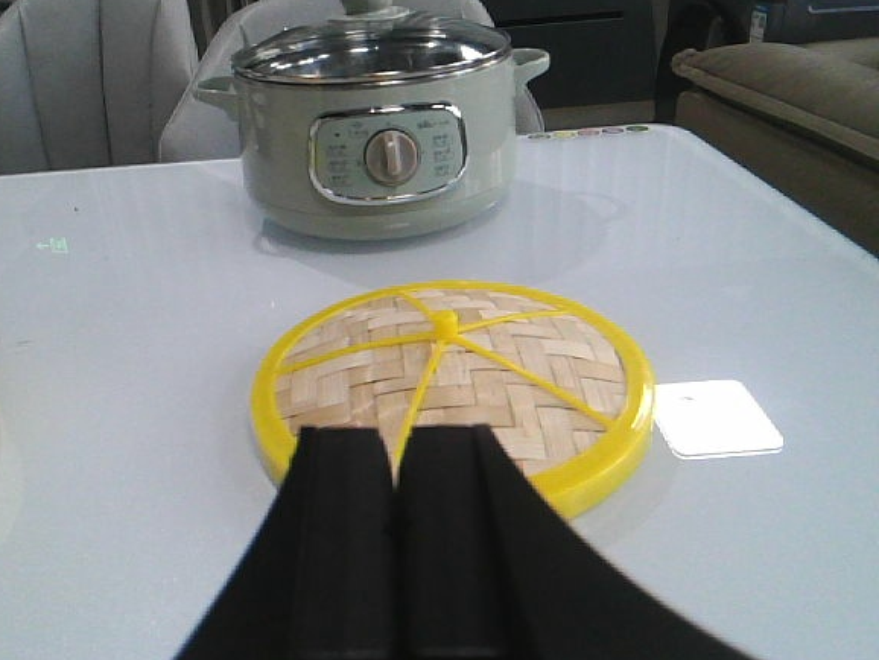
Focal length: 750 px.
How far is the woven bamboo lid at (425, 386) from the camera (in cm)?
40.7
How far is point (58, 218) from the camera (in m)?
0.73
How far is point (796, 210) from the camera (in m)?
0.64
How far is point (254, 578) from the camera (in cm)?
8.1
